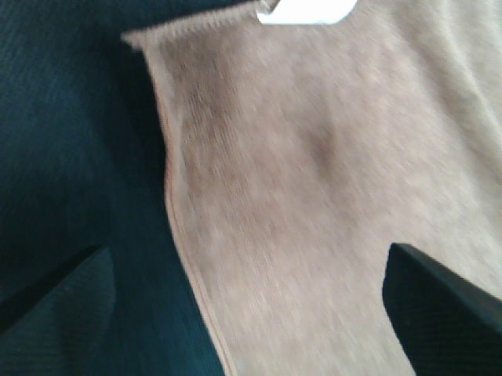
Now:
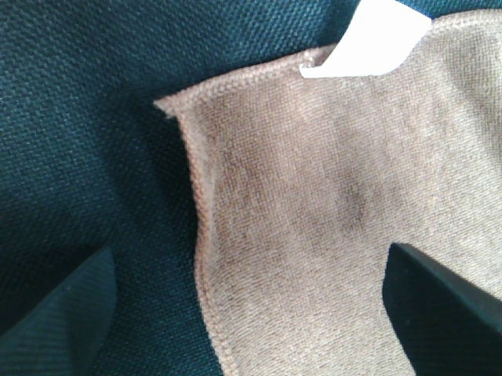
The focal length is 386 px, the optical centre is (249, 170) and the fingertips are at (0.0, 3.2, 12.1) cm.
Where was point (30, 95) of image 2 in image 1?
[12, 36]
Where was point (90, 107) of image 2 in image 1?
[65, 48]
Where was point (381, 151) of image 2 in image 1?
[334, 95]
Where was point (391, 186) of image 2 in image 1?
[343, 127]
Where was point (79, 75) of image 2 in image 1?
[55, 18]
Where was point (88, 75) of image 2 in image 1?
[63, 18]
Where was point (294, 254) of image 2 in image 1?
[257, 189]
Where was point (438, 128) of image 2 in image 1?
[385, 75]
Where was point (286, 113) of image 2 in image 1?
[246, 57]
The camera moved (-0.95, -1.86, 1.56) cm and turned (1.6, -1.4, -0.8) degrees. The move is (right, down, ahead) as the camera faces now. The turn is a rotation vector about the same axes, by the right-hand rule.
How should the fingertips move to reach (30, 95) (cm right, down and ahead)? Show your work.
Same point in image 1: (12, 36)
Lens distortion: small
Corrected for the turn = (12, 36) rotated by (-1.6, 1.4, 0.8) degrees = (29, 47)
Disparity in y = 47 - 95 = -48 px
Pixels from centre = 47 - 170 = -123 px
Depth = (focal length * move down - pixels from centre * move ahead) / disparity = (386 * (-1.86) - (-123) * 1.56) / (-48) = (-717.96 - (-191.88)) / (-48) = -526.08 / (-48) = 11.0 cm
Right of the camera = (x - centre x) * depth / focal length = (30 - 249) * 11.0 / 386 = -6.2 cm
Down from the camera = (y - centre y) * depth / focal length = (95 - 170) * 11.0 / 386 = -2.1 cm
Offset = (right, down, depth) - fingertips = (-6.2, -2.1, 11.0) - (0.0, 3.2, 12.1) = (-6.2, -5.3, -1.1) cm
Would closing now pinch that exact spot? no
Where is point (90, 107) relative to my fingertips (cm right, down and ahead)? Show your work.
Same point in image 1: (65, 48)
Lens distortion: small
Corrected for the turn = (65, 48) rotated by (-1.6, 1.4, 0.8) degrees = (80, 59)
Disparity in y = 59 - 107 = -48 px
Pixels from centre = 59 - 170 = -111 px
Depth = (focal length * move down - pixels from centre * move ahead) / disparity = (386 * (-1.86) - (-111) * 1.56) / (-48) = (-717.96 - (-173.16)) / (-48) = -544.8 / (-48) = 11.3 cm
Right of the camera = (x - centre x) * depth / focal length = (90 - 249) * 11.3 / 386 = -4.7 cm
Down from the camera = (y - centre y) * depth / focal length = (107 - 170) * 11.3 / 386 = -1.8 cm
Offset = (right, down, depth) - fingertips = (-4.7, -1.8, 11.3) - (0.0, 3.2, 12.1) = (-4.7, -5.0, -0.8) cm
Would closing now pinch that exact spot? no
